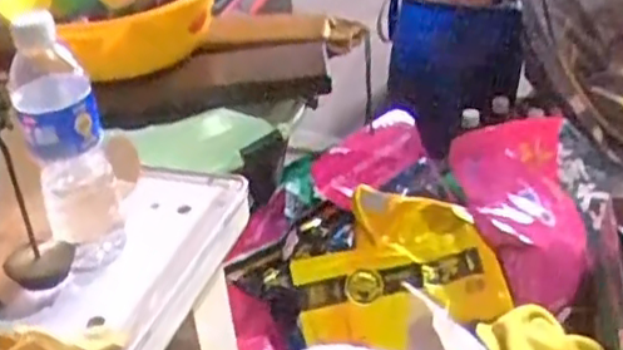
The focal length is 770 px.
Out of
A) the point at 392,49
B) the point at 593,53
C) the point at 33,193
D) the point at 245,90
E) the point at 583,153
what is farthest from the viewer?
the point at 392,49

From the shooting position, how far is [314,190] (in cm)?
120.6

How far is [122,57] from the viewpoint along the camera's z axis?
3.200 ft

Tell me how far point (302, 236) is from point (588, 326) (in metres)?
0.41

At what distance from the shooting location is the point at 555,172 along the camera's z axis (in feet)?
3.89

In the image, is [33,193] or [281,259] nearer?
[33,193]

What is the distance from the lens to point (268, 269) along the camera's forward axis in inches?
43.46

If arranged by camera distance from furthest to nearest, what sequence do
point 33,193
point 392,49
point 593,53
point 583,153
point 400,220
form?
point 392,49
point 593,53
point 583,153
point 400,220
point 33,193

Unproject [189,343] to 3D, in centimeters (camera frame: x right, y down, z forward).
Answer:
(-11.9, 16.4, 76.0)

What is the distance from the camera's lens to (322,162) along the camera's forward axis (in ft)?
3.76

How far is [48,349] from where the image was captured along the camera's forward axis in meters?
0.54

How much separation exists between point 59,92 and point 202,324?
36.0cm

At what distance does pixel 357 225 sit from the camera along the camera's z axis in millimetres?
1092

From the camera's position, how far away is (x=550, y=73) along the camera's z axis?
146.1 centimetres

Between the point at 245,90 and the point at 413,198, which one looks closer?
the point at 245,90

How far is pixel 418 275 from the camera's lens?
1.04 meters

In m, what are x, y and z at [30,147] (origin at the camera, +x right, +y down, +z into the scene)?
(-0.223, -0.022, 0.614)

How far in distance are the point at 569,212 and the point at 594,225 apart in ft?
0.41

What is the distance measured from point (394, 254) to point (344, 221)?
8.8 centimetres

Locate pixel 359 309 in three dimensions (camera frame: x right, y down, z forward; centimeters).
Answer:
(6.4, 18.1, 104.8)

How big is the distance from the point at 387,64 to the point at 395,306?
33.90 inches

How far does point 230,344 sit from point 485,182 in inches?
16.66
